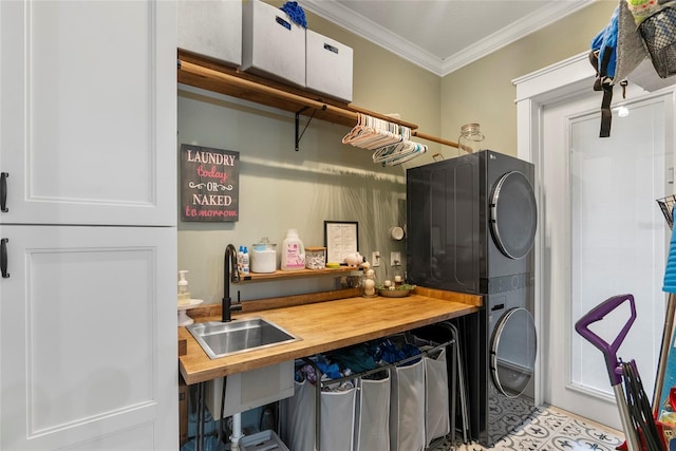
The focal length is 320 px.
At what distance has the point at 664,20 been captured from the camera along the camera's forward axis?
3.04 ft

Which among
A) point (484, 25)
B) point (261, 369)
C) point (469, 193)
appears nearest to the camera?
point (261, 369)

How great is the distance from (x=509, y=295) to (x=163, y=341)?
1.96 m

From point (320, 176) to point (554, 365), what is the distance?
86.6 inches

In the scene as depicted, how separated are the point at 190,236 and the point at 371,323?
3.41 feet

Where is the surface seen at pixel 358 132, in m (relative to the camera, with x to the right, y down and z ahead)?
(0.12, -0.55, 1.92)

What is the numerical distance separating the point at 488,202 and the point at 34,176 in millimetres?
2011

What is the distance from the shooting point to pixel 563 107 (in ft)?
7.77

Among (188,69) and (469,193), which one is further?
(469,193)

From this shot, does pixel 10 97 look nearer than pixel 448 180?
Yes

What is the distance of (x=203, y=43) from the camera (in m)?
1.49

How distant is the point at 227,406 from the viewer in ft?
3.96

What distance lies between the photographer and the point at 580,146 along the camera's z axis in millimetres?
2299

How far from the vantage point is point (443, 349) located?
74.2 inches

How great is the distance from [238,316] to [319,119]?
1.34 m

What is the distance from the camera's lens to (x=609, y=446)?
6.32ft

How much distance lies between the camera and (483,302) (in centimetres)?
192

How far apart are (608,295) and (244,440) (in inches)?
95.5

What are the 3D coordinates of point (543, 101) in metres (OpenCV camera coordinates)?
(1.54, -0.92, 2.42)

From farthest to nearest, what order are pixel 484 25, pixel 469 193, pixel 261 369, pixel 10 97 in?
pixel 484 25 > pixel 469 193 > pixel 261 369 > pixel 10 97

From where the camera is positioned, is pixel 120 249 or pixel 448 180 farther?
pixel 448 180

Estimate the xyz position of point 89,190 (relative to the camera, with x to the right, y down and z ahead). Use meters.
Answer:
(-0.74, -0.10, 0.97)

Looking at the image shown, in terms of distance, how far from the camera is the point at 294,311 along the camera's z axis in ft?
6.19
